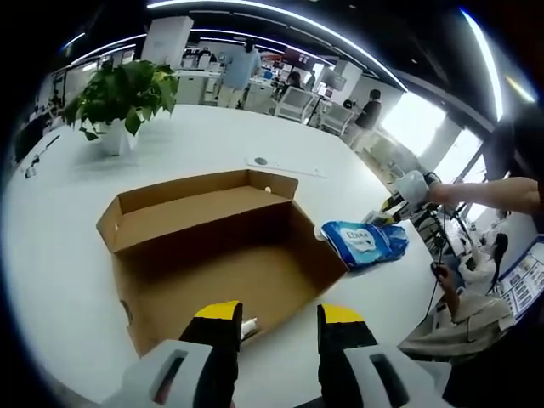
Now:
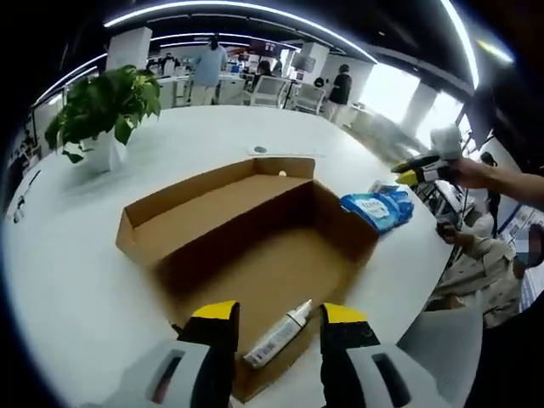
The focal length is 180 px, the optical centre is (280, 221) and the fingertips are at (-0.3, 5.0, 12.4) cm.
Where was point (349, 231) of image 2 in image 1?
[318, 260]
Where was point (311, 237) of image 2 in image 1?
[281, 257]
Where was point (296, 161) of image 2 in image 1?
[282, 180]
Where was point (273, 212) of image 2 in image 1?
[244, 225]
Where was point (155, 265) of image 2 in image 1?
[121, 252]
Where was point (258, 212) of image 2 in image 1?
[230, 221]
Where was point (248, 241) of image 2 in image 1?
[218, 248]
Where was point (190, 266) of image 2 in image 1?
[157, 260]
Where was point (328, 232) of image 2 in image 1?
[299, 256]
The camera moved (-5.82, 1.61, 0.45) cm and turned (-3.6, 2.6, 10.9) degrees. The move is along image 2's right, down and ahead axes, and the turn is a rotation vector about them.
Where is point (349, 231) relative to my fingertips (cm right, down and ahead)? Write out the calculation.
In image 1: (318, 260)
Lens distortion: too large to triangulate
Depth ≈ 29.2 cm
Right of the camera ≈ 12.0 cm
Down from the camera ≈ 1.8 cm
From the fingertips = (right, down, depth) - fingertips = (12.0, 1.8, 29.2) - (-0.3, 5.0, 12.4) = (12.3, -3.2, 16.8) cm
Is that point where the fingertips would close? no
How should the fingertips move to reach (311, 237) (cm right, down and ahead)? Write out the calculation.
In image 1: (281, 257)
Lens distortion: small
Without the rotation = (281, 257) rotated by (3.6, -2.6, -10.9) degrees = (279, 245)
Shift in x = 279 - 311 = -32 px
Pixels from centre = 279 - 280 = -1 px
Depth = (focal length * move right - pixels from centre * move ahead) / shift = (180 * (-5.82) - (-1) * 0.45) / (-32) = (-1047.6 - (-0.45)) / (-32) = -1047.15 / (-32) = 32.7 cm
Right of the camera ≈ 5.8 cm
Down from the camera ≈ 3.0 cm
From the fingertips = (right, down, depth) - fingertips = (5.8, 3.0, 32.7) - (-0.3, 5.0, 12.4) = (6.1, -2.0, 20.3) cm
Is that point where the fingertips would close? no
